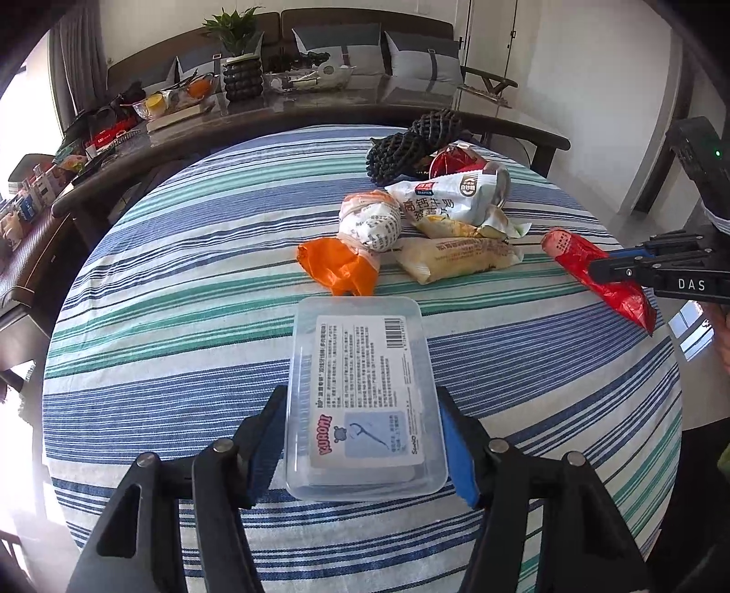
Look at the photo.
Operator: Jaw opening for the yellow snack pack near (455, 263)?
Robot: 2.6cm
